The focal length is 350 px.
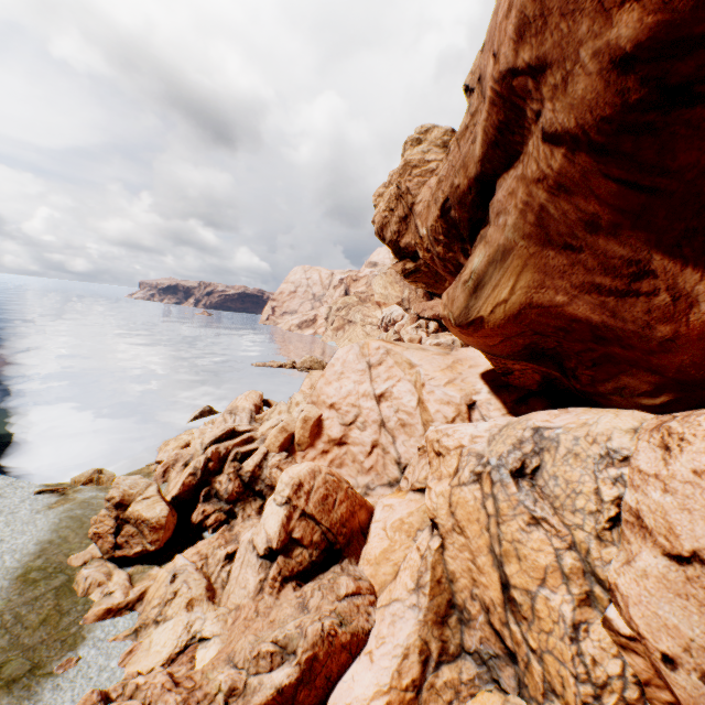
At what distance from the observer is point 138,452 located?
2634cm

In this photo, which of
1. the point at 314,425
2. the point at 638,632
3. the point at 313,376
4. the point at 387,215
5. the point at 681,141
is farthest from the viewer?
the point at 387,215

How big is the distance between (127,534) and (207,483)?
3887 millimetres

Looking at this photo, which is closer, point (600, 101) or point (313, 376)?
point (600, 101)

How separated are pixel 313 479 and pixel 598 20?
1397 cm

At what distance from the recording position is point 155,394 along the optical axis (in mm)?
39844

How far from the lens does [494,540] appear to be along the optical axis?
9453 millimetres

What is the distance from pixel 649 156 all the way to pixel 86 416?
39.6 meters

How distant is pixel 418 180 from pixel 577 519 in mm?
44146

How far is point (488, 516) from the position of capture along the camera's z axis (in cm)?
973

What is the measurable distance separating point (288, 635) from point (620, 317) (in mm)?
12196

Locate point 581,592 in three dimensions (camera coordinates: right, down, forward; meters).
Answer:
(5.05, 5.30, 7.79)

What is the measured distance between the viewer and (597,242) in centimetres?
770

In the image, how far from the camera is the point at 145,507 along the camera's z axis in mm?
15336

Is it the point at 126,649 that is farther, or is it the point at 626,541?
the point at 126,649

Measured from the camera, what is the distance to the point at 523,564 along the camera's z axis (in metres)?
8.63

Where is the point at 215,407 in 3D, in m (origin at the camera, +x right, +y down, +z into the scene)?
(-14.93, 5.94, 38.38)

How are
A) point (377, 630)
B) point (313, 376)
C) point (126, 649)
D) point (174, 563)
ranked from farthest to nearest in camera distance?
point (313, 376) > point (174, 563) > point (126, 649) > point (377, 630)

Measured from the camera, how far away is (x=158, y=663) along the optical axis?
11.0 metres

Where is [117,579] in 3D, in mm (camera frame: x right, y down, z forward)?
(-9064, 8767, 13586)

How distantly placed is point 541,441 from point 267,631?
9.81 meters

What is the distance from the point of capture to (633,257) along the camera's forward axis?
7371 millimetres
